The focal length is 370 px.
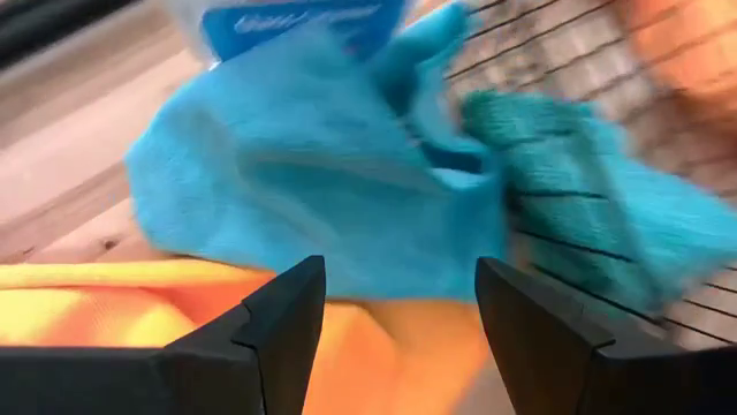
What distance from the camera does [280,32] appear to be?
0.169 meters

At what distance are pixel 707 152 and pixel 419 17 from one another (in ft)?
0.855

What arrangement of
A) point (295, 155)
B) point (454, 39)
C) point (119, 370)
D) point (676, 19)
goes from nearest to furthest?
1. point (119, 370)
2. point (295, 155)
3. point (454, 39)
4. point (676, 19)

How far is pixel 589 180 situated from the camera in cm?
19.1

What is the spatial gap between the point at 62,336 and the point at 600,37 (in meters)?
0.401

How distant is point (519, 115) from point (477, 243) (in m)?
0.084

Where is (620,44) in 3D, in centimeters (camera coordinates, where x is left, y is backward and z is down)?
(-19.7, -29.1, -13.1)

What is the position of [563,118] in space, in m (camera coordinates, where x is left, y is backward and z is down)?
(-0.107, -0.206, -0.051)

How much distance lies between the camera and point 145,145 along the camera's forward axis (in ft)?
0.640

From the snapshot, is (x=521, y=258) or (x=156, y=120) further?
(x=521, y=258)

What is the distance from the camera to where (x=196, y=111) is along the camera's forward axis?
17.2 cm

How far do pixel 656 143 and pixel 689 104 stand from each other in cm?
4.0

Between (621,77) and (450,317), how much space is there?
231 mm

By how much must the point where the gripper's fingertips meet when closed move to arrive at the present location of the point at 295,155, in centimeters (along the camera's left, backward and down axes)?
(4.3, -5.4, -4.3)

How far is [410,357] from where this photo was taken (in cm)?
23.8

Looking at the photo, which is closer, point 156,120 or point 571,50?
point 156,120

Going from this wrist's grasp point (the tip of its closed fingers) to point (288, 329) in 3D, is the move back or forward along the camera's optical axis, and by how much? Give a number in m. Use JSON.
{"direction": "back", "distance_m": 0.038}

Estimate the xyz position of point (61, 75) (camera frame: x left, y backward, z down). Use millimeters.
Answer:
(182, -217, -80)

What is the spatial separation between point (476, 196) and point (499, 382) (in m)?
0.144

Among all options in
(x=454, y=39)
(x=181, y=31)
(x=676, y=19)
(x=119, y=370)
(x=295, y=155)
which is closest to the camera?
(x=119, y=370)

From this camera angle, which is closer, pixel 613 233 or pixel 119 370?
pixel 119 370

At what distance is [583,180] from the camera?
0.631 feet

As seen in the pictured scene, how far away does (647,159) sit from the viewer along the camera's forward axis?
29.1cm

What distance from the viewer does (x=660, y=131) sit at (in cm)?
29.5

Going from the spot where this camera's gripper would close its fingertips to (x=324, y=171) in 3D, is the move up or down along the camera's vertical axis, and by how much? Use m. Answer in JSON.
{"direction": "up", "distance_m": 0.037}

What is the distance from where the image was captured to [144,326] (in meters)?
0.192

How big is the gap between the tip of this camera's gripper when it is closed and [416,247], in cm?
8.2
